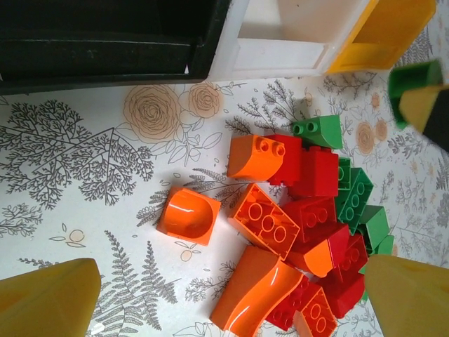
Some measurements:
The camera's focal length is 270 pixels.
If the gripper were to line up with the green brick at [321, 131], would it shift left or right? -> Right.
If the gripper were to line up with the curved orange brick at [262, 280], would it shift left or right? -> Right.
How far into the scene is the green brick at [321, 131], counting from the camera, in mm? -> Approx. 235 mm.
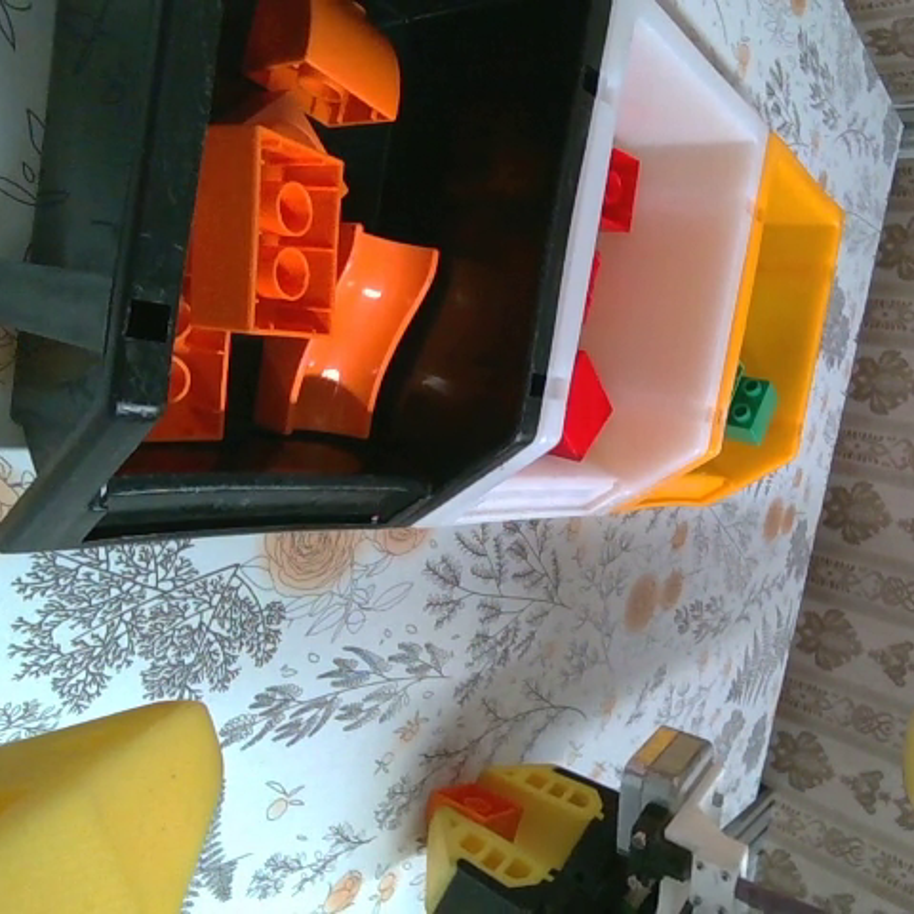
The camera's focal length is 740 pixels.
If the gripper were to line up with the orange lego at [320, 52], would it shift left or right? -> Left.
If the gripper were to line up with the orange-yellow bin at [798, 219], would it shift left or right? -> Right.
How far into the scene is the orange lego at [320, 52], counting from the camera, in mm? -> Approx. 194 mm.
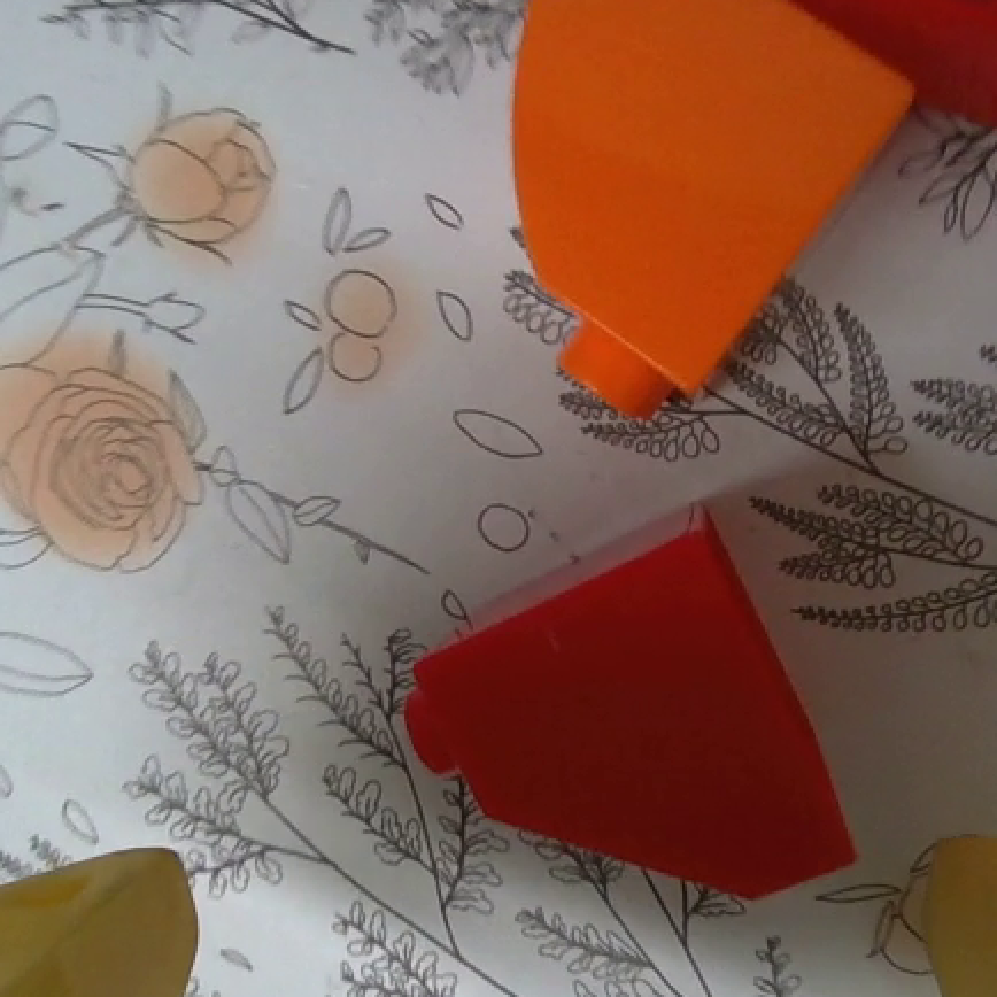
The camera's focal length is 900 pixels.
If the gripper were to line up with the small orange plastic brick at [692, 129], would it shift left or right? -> Right.
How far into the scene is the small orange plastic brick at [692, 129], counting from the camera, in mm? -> Approx. 71 mm.
